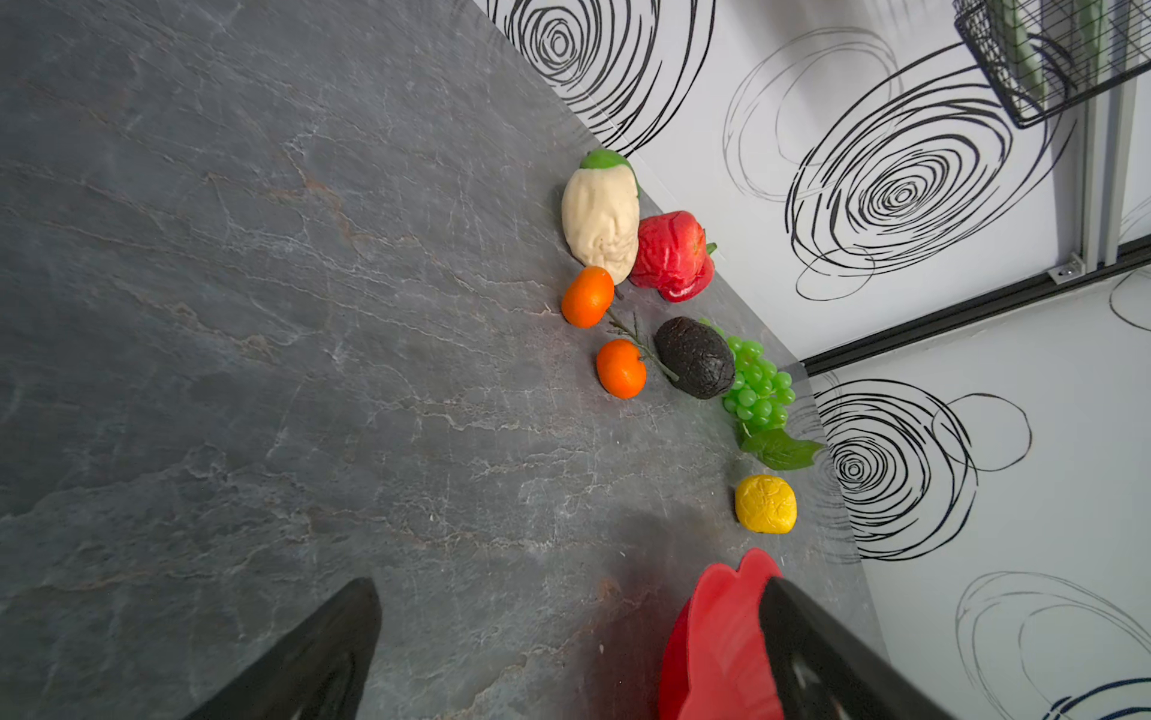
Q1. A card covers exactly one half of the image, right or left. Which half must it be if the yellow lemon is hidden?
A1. right

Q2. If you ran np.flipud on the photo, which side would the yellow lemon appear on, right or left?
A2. right

